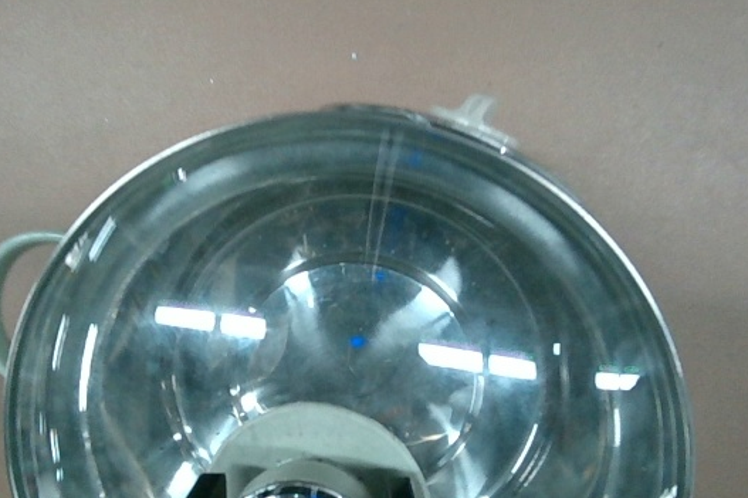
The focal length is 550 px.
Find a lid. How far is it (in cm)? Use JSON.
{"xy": [374, 261], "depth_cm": 25.6}
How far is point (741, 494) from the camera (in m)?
0.316
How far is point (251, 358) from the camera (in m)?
0.267
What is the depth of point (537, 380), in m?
0.242
